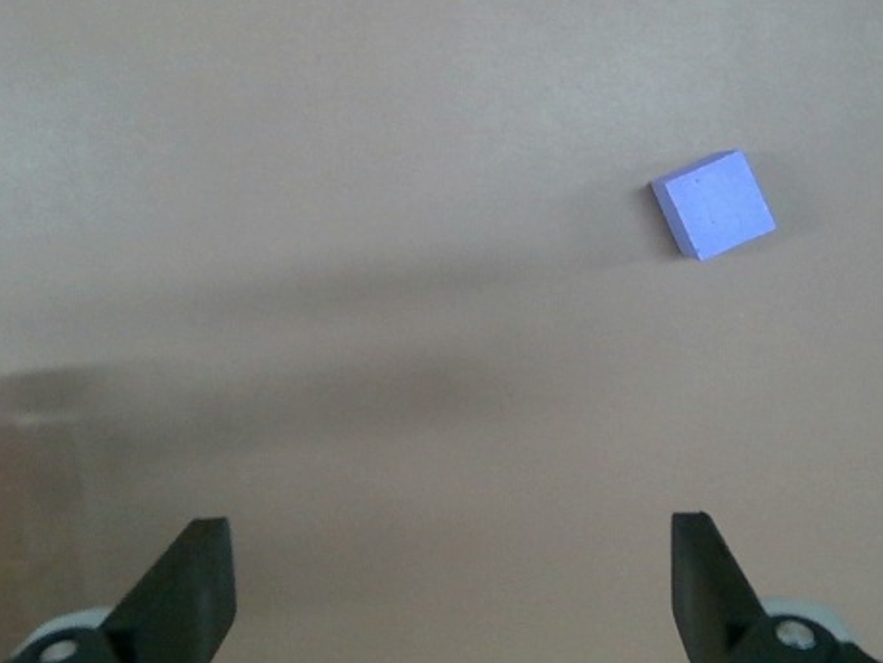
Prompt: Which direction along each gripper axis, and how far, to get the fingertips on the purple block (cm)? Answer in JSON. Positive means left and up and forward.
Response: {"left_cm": -16.2, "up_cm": 5.0, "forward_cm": 36.3}

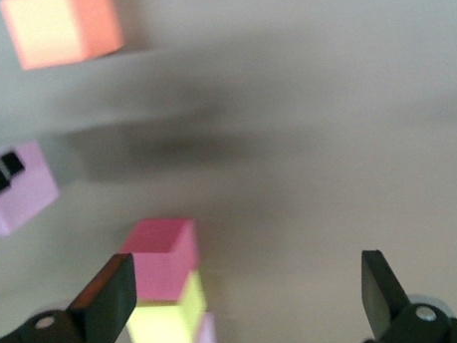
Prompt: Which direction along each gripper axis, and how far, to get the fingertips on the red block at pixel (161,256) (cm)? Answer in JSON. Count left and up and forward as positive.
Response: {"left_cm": 9.8, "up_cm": -10.1, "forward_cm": 20.2}

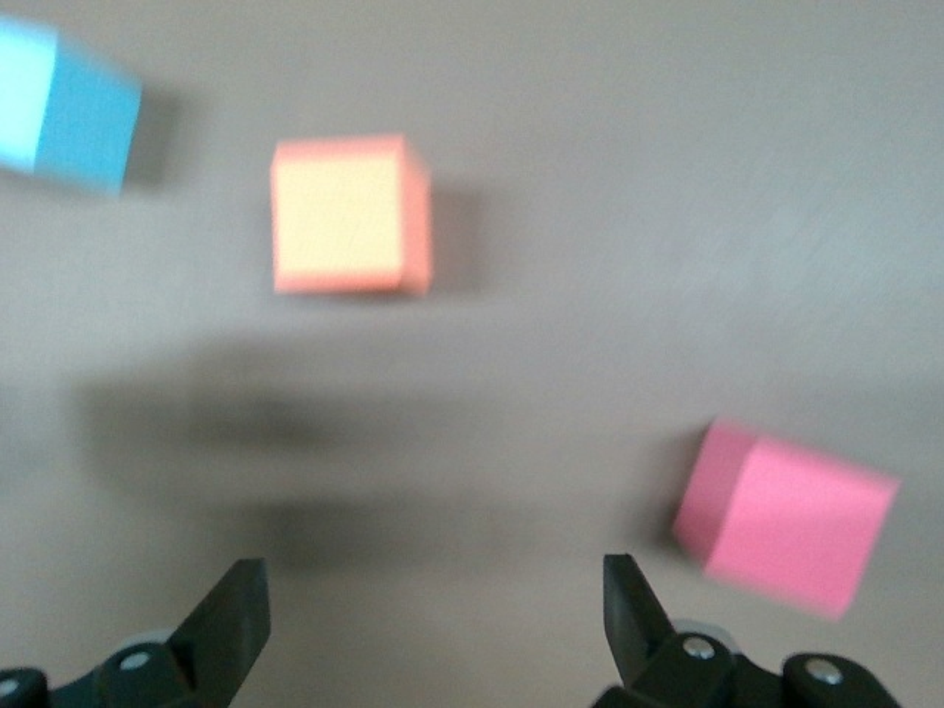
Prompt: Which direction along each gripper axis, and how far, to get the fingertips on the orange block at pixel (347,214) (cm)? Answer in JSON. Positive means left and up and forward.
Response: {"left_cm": 4.4, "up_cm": 11.1, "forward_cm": 9.8}

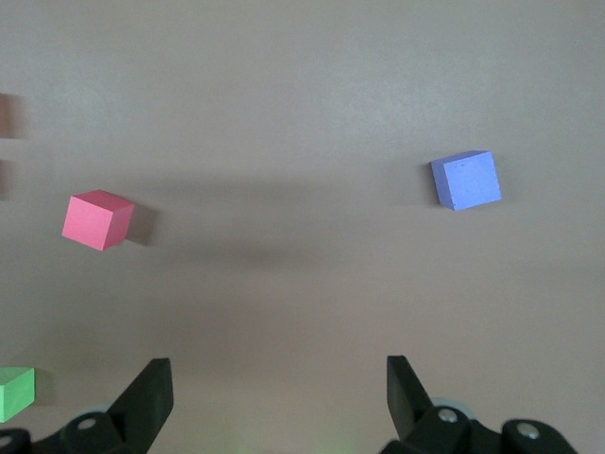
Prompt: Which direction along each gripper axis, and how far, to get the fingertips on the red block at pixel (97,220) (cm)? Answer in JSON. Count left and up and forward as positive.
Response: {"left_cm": 26.3, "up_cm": 3.2, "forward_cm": 33.1}

